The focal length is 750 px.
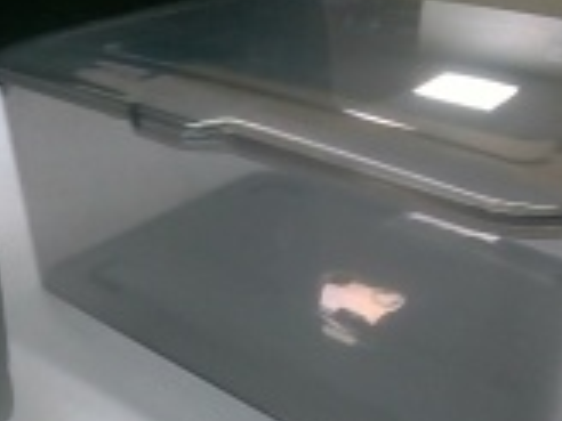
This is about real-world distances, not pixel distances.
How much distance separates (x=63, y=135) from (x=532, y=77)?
161mm

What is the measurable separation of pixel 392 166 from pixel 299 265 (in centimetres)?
4.6

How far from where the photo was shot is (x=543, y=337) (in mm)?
180

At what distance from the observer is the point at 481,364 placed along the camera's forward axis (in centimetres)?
18.4

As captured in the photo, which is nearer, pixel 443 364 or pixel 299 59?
pixel 443 364

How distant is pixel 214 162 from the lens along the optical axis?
21.9cm

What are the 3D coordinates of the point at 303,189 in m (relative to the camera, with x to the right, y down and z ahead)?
(0.006, -0.005, 0.199)

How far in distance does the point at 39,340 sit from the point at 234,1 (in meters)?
0.172

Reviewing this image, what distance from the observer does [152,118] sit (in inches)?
8.87

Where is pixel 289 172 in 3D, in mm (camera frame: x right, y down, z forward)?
(2, -10, 200)

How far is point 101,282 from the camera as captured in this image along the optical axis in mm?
287

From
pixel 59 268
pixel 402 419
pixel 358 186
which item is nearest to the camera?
pixel 358 186

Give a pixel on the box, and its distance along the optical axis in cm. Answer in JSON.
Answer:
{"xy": [347, 227], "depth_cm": 19.3}

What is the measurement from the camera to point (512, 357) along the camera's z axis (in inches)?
7.18

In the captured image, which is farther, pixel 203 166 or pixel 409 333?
pixel 203 166

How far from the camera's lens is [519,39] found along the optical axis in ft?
0.905

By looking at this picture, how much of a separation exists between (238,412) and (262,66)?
11.6 cm

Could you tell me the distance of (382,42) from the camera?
0.893 ft
